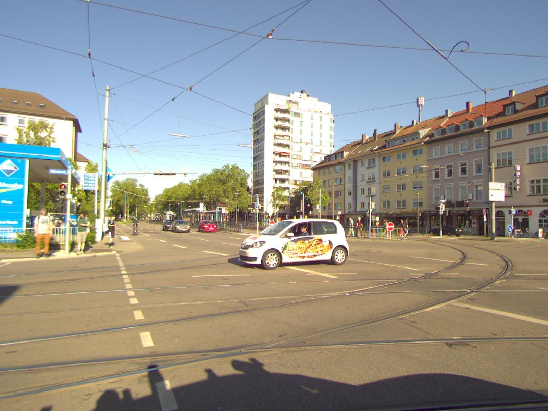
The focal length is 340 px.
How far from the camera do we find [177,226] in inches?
1573

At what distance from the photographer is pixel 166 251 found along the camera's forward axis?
1406 cm

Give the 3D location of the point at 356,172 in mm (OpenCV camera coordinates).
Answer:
(17144, -6680, 71151)

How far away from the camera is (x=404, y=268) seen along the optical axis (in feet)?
32.7

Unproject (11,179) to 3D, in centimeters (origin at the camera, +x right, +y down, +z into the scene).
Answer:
(-1169, -112, 1472)

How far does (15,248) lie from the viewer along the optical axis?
45.6 feet

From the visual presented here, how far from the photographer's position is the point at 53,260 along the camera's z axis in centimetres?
1132

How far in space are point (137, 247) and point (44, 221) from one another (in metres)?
4.73

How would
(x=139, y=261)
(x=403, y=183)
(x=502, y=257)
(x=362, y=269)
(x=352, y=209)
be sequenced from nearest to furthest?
(x=362, y=269), (x=139, y=261), (x=502, y=257), (x=403, y=183), (x=352, y=209)

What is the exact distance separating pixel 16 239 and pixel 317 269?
42.5ft

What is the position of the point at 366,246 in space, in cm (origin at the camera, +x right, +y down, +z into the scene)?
(468, 199, 1723)

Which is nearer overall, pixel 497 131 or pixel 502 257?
pixel 502 257

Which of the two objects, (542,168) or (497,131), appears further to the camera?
(497,131)

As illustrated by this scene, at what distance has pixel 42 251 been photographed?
12.9m

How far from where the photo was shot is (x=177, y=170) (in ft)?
105

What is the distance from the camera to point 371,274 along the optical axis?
29.5 ft

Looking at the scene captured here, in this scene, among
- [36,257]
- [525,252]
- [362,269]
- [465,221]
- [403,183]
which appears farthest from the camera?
[403,183]

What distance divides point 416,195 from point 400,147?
898 cm

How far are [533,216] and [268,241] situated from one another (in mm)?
45078

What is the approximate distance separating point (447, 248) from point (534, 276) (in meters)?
8.28

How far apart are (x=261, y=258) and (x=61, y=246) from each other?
1082 cm

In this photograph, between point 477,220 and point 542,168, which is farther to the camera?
point 477,220

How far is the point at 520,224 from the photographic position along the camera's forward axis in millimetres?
45722
